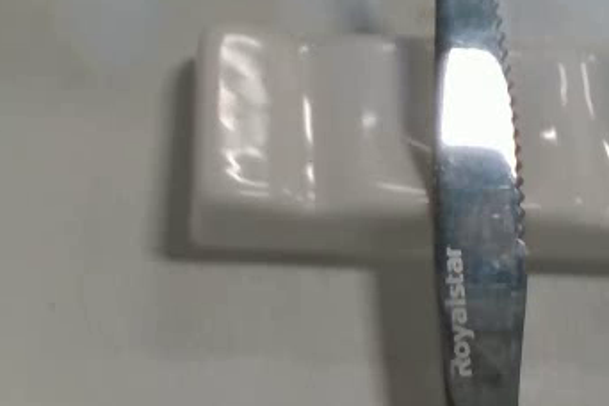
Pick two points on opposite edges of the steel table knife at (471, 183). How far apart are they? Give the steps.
Real span ≈ 1.7 cm
Edge pixels: (432, 186), (521, 181)
Span in the image = sqrt((521 - 432)^2 + (186 - 181)^2) = 89 px
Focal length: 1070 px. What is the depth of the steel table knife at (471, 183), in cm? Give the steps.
Distance = focal length * real span / span in the image = 1070 * 1.7 / 89 = 20.4 cm
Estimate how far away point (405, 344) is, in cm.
21.9
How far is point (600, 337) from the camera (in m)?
0.226
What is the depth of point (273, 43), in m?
0.213
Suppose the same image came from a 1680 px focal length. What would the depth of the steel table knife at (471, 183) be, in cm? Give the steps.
Distance = focal length * real span / span in the image = 1680 * 1.7 / 89 = 32.1 cm
